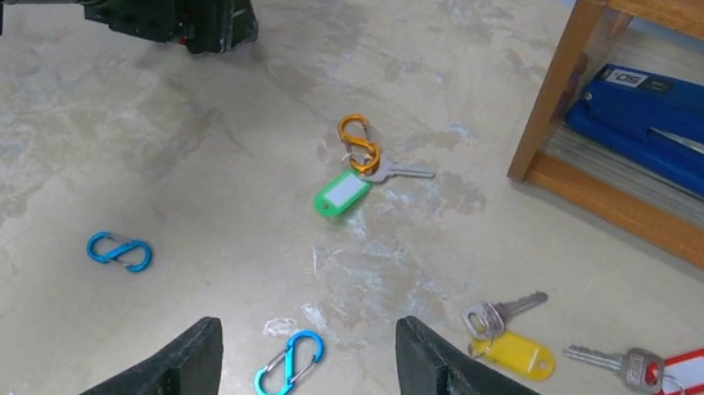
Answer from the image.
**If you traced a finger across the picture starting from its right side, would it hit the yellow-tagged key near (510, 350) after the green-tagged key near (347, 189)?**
No.

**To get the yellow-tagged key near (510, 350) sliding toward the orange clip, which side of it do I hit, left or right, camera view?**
Right.

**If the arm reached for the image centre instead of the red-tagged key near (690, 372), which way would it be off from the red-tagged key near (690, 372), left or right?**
Left.

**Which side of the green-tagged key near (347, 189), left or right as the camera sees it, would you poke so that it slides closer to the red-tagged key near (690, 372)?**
Left.

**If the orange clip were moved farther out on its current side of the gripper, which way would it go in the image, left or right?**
Right.

